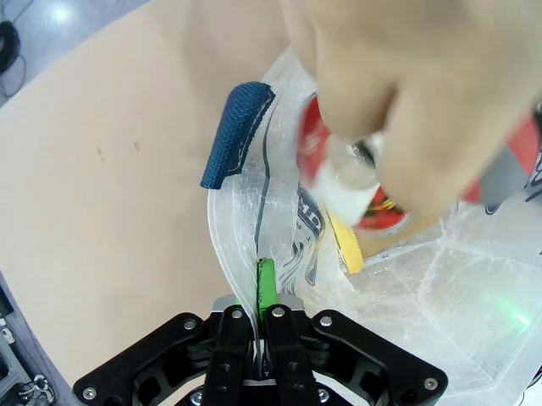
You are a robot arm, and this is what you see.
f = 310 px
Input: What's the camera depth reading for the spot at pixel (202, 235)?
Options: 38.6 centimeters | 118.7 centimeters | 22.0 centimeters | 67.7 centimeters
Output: 38.6 centimeters
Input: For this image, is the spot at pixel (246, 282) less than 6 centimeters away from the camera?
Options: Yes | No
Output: No
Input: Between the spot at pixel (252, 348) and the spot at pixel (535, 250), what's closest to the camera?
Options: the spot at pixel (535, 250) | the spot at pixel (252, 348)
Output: the spot at pixel (252, 348)
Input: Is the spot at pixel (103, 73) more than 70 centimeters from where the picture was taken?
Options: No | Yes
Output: No
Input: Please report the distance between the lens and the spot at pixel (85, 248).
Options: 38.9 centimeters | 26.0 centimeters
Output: 38.9 centimeters
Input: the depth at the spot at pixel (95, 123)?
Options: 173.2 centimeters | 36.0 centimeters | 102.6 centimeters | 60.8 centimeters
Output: 36.0 centimeters
